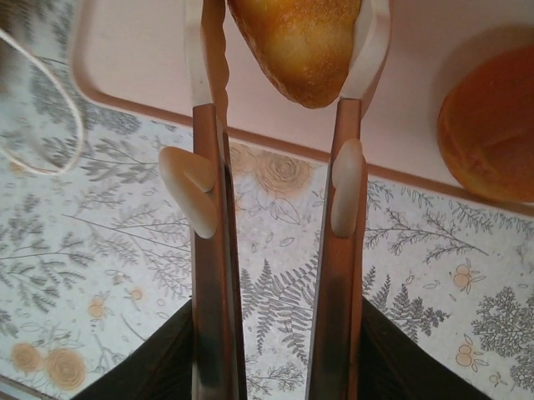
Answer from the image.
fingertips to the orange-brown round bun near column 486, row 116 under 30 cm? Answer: yes
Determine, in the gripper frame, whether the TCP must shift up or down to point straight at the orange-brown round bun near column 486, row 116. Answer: up
